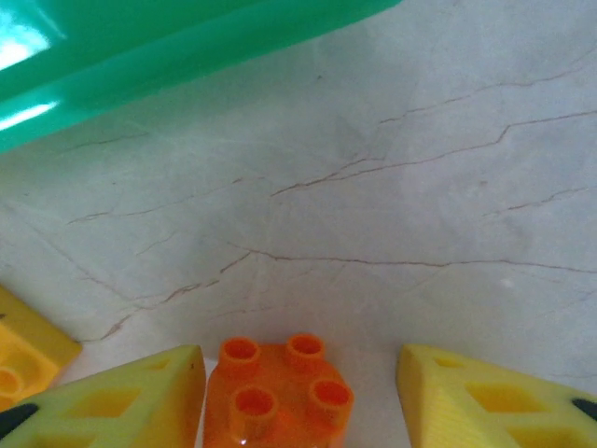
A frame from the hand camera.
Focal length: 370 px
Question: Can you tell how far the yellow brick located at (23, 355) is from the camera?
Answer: The yellow brick located at (23, 355) sits about 9.2 cm away.

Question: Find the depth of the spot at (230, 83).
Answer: Roughly 7.8 cm from the viewpoint.

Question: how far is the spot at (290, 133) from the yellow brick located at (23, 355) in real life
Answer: approx 8.7 cm

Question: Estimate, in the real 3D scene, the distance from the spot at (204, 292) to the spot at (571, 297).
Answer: roughly 8.6 cm

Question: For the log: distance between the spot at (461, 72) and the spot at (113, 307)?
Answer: Roughly 10.1 cm.

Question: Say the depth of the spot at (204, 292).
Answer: The spot at (204, 292) sits about 9.3 cm away.

